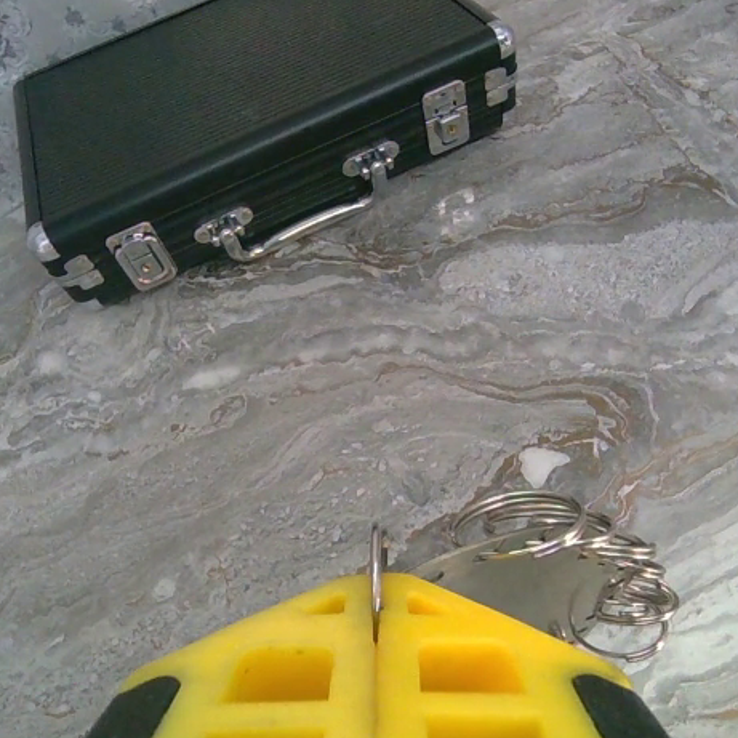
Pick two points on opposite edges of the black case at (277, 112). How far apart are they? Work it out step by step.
Actual span ~ 28.8 cm
Edge pixels: (26, 211), (501, 24)
Span in pixels = sqrt((501 - 26)**2 + (211 - 24)**2) = 510 px
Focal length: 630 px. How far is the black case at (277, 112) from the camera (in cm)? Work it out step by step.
Distance = focal length * actual span / span in pixels = 630 * 28.8 / 510 = 35.6 cm
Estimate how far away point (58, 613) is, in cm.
28.9
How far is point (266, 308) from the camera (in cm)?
36.6
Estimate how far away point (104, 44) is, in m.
0.447
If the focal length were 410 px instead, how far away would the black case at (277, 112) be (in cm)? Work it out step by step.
Distance = focal length * actual span / span in pixels = 410 * 28.8 / 510 = 23.2 cm
